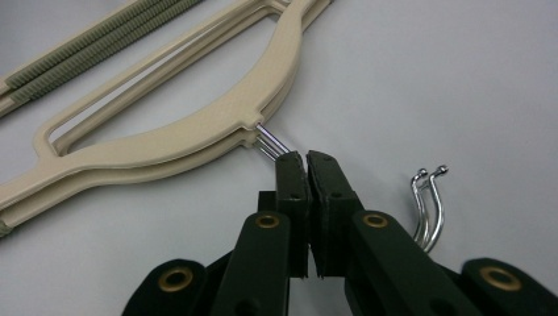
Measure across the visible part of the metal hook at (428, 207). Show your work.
Physical span ≈ 1.0 cm
Edges: (417, 207), (444, 209)
Span in the image = √((444 - 417)² + (209 - 207)²) = 27 px
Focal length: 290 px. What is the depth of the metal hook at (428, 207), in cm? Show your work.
Depth = focal length × physical span / span in the image = 290 × 1.0 / 27 = 10.7 cm
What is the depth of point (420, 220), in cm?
10.7
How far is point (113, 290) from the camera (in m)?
0.107
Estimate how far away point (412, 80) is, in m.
0.141
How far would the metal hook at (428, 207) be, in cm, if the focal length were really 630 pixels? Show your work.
Depth = focal length × physical span / span in the image = 630 × 1.0 / 27 = 23.3 cm
